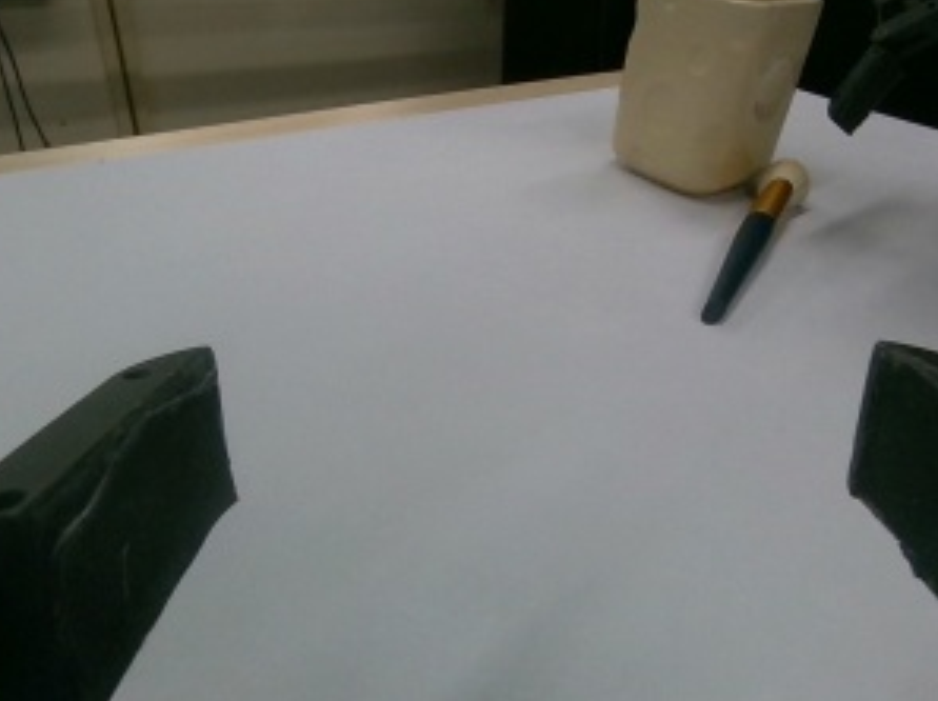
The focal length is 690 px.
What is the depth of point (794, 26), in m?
0.365
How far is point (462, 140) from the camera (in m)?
0.452
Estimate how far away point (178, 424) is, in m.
0.081
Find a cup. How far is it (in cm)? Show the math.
Pixel: (718, 42)
Opposite edges: (623, 68), (787, 101)
Size in the image = √((787 - 623)² + (101 - 68)²) = 167 px
Actual size ≈ 9.5 cm
Distance = focal length × actual size / size in the image = 690 × 9.5 / 167 = 39.3 cm
